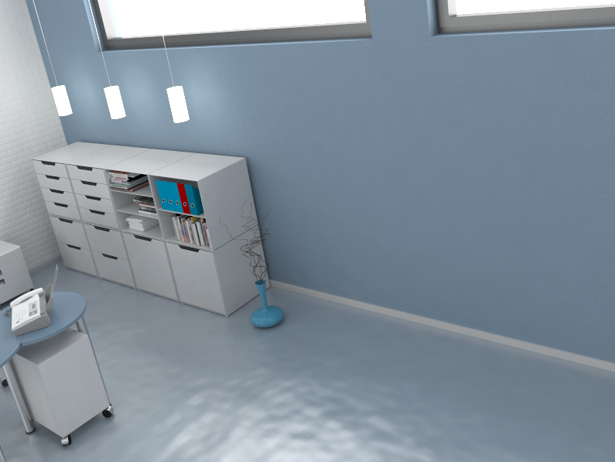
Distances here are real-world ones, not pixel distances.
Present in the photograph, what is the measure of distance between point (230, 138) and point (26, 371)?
90.2 inches

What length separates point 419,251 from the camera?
185 inches

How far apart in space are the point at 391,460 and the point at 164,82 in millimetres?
3501

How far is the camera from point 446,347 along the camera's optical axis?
461cm

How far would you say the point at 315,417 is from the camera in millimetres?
4145

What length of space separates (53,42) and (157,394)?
363 cm

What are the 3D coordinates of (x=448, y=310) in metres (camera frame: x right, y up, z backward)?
(0.96, -0.55, -4.74)

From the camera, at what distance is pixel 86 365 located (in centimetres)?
425

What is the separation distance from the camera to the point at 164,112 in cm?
577

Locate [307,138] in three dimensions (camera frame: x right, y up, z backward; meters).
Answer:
(0.00, 0.66, -4.90)

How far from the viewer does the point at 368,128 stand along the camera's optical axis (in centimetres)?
453

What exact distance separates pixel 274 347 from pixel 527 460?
1.93 m

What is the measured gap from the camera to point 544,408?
12.9ft

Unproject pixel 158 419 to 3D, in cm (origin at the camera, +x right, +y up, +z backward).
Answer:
(-94, -119, -434)

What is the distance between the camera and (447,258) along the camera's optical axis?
4564mm

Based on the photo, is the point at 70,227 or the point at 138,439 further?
the point at 70,227

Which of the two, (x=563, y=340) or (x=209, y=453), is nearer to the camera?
(x=209, y=453)

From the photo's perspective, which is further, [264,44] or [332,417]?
[264,44]

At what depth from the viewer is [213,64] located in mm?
5175

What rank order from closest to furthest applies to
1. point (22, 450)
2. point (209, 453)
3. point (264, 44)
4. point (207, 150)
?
point (209, 453)
point (22, 450)
point (264, 44)
point (207, 150)

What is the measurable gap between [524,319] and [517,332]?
120 mm

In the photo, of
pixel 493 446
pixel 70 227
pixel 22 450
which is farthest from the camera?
pixel 70 227

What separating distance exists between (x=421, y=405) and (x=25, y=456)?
2425mm
